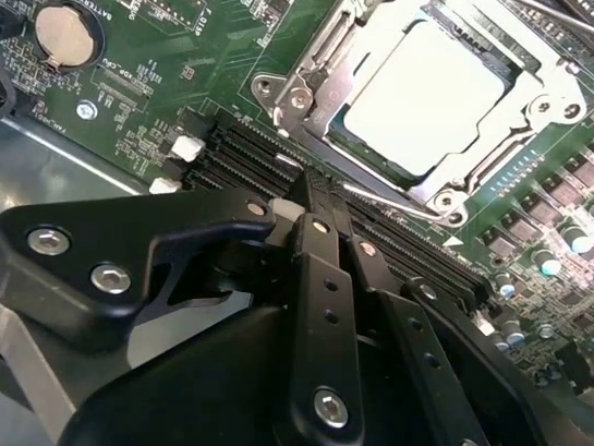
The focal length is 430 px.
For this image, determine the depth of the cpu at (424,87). About 14.4 centimetres
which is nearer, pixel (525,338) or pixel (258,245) Pixel (258,245)
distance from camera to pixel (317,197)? About 14.0 centimetres
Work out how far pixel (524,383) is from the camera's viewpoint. About 9.7 centimetres
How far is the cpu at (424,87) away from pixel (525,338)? About 14.5 centimetres
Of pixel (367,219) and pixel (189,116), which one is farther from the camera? Pixel (367,219)
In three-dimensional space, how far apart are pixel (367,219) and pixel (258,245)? About 8.3 centimetres
